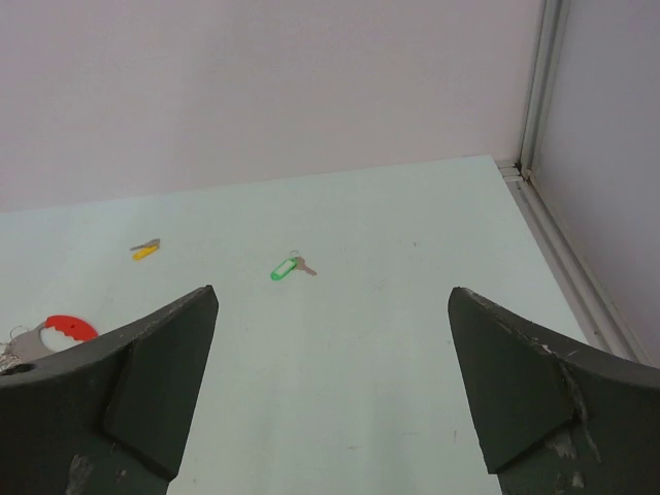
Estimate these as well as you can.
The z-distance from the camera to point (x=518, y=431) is 94 mm.
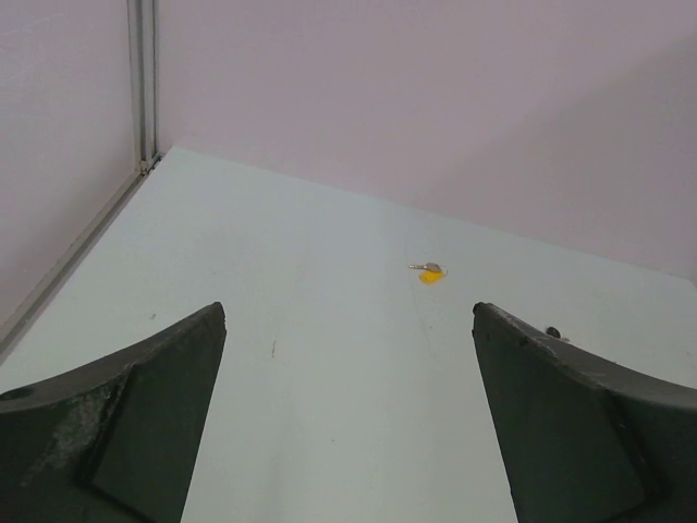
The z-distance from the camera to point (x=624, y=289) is 804 mm.
